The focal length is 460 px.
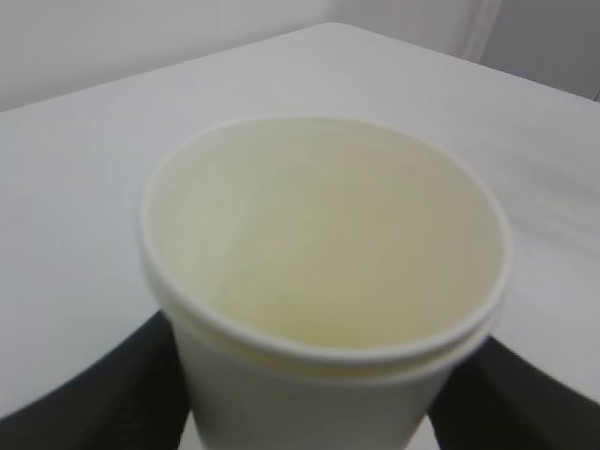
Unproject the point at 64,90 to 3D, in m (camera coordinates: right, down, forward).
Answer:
(-0.219, -0.111, 0.433)

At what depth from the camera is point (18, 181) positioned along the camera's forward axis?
282 mm

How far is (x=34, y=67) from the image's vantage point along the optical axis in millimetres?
407

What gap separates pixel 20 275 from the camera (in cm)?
22.1

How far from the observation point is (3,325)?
0.197 metres

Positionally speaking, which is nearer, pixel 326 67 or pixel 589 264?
pixel 589 264

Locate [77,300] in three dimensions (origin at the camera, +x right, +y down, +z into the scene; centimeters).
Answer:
(-10.3, 4.2, 21.5)

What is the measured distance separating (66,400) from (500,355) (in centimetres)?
7.7

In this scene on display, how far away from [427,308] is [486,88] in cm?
56.6

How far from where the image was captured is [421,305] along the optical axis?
4.36 inches

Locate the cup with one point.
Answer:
[324, 273]

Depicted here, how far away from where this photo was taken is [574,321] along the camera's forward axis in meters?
0.263

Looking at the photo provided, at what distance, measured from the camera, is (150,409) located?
8.8 cm

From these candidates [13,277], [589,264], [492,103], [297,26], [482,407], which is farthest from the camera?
[297,26]

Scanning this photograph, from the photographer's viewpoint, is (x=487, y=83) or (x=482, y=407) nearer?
(x=482, y=407)

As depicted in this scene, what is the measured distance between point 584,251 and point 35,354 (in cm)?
33.4

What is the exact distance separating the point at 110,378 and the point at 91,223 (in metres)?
0.200

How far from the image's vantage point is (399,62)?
0.646 meters
